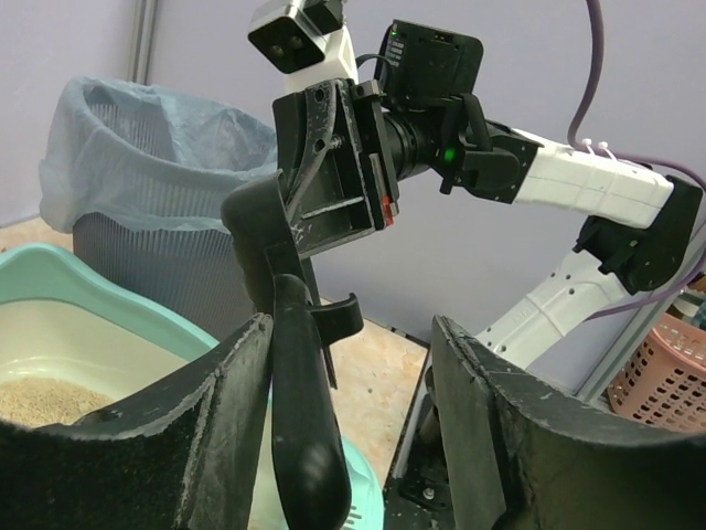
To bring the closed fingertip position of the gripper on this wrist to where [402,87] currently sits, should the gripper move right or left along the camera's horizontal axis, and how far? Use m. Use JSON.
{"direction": "right", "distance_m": 0.037}

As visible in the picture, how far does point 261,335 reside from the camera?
12.9cm

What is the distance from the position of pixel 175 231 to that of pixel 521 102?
0.570m

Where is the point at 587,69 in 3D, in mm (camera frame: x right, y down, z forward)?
(352, -295, 711)

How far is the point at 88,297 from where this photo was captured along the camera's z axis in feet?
1.652

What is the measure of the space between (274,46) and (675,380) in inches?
35.53

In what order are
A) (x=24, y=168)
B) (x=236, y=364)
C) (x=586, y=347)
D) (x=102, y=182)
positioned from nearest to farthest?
(x=236, y=364) < (x=102, y=182) < (x=24, y=168) < (x=586, y=347)

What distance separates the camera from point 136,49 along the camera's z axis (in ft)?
2.923

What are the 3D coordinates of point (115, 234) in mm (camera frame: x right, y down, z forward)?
(-246, -31, 490)

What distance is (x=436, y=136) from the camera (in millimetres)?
380

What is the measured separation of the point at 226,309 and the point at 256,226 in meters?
0.445

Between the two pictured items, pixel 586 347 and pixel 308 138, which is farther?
pixel 586 347

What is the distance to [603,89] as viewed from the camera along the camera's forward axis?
71.5cm

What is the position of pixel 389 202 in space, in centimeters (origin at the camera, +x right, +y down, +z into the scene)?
(2.5, -4.2, 32.2)

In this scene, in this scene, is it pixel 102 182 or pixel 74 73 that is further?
pixel 74 73

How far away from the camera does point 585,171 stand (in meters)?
0.433

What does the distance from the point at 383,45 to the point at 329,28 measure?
0.072 m

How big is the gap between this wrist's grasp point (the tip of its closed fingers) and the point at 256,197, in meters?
0.072

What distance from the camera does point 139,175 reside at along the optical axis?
44.4 centimetres

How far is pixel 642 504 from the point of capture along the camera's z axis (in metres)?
0.045

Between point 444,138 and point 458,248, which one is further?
point 458,248

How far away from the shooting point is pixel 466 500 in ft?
0.316

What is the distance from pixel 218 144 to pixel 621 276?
21.11 inches

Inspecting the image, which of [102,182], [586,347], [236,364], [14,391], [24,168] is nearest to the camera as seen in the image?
[236,364]

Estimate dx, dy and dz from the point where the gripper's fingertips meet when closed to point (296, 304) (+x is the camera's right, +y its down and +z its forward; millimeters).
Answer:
(-19, -6, 13)

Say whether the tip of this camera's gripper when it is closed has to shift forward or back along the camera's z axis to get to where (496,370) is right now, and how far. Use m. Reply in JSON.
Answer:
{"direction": "back", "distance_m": 0.045}

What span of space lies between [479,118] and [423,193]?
0.476 m
